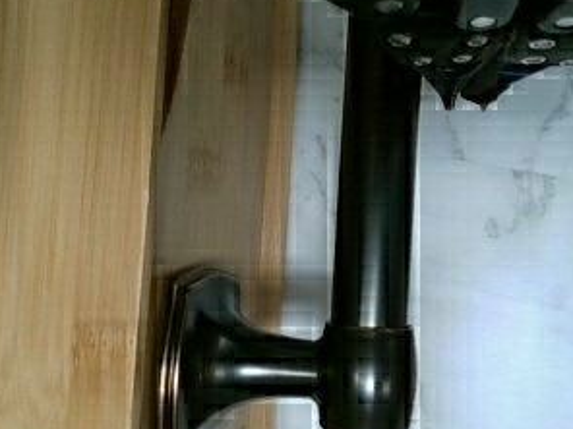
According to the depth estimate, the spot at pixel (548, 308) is 25 cm from the camera.
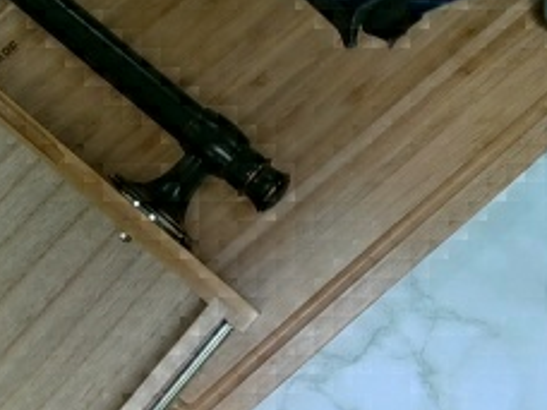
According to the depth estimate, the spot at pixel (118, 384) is 41 cm from the camera.
